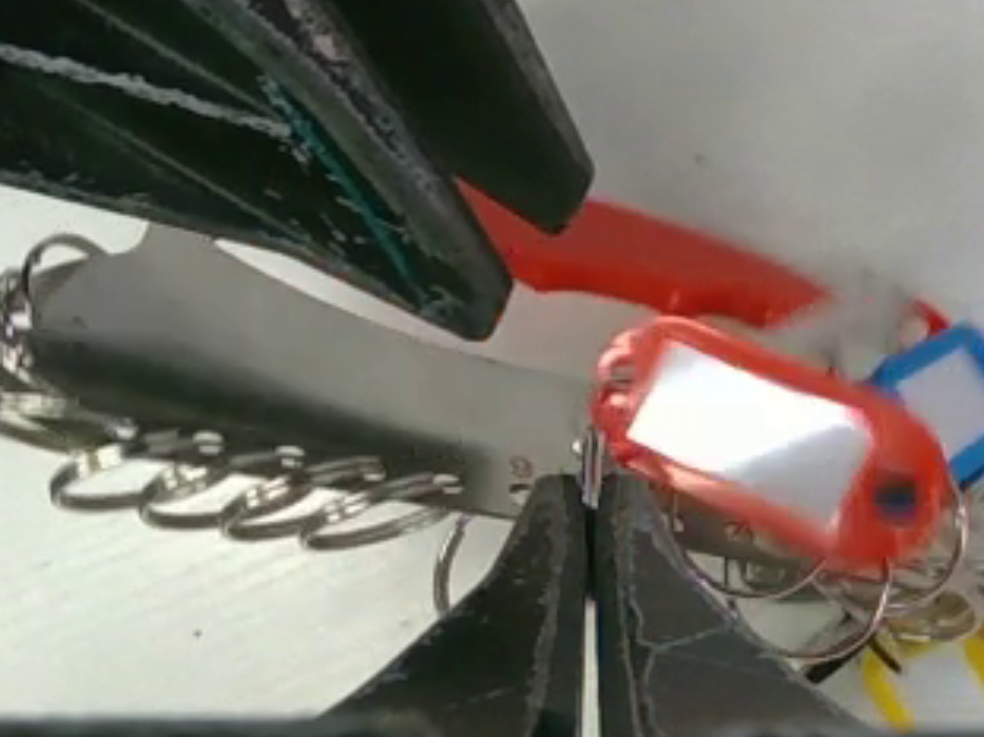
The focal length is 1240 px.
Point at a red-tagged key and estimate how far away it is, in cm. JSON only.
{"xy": [811, 457], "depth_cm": 15.8}
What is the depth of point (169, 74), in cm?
13.7
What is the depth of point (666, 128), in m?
0.241
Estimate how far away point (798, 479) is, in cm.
15.8
